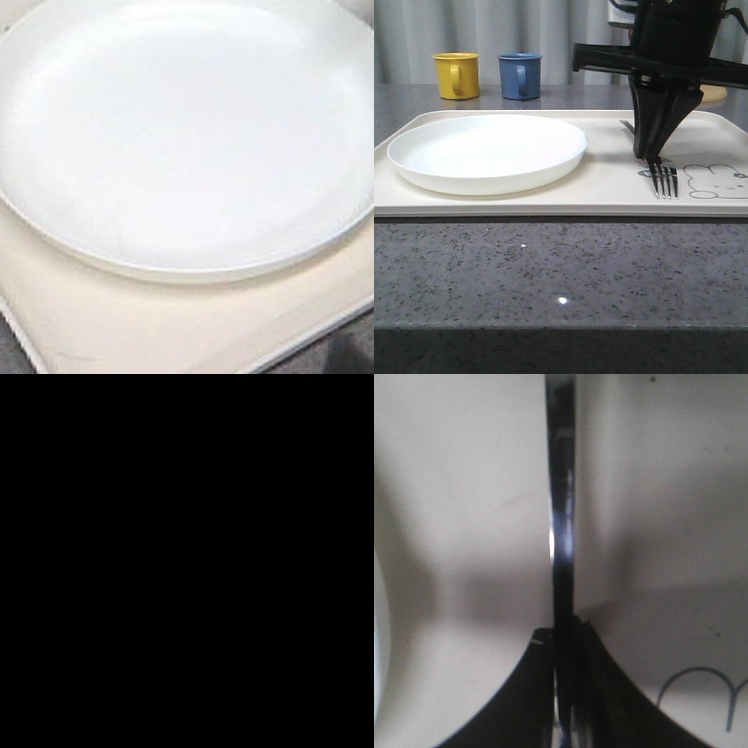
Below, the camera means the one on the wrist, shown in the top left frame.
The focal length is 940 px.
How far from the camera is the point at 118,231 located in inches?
14.40

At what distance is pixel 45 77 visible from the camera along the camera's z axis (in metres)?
0.422

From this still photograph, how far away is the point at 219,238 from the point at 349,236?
5.0 cm

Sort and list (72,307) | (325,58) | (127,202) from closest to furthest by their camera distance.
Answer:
(72,307) → (127,202) → (325,58)

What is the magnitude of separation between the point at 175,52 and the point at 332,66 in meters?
0.072

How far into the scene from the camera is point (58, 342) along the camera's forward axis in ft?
1.094

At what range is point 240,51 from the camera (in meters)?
0.437

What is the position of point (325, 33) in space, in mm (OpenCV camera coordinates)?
(63, -70, 438)

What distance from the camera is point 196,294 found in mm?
348

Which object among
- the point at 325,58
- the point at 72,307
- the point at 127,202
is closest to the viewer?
the point at 72,307

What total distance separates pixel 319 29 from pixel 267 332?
0.540 feet

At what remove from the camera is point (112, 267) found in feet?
1.139

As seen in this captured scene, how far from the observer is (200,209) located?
37.3 centimetres

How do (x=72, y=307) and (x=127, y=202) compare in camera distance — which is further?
(x=127, y=202)

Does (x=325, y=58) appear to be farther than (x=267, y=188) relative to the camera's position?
Yes

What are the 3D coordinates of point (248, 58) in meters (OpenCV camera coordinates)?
(0.028, -0.059, 0.434)

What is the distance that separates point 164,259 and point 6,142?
89 millimetres

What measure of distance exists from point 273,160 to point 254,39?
3.05 inches

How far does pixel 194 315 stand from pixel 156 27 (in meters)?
0.163

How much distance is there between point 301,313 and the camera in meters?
0.343

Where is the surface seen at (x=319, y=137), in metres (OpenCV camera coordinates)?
(0.056, -0.021, 0.400)

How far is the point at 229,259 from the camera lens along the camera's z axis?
0.356 meters
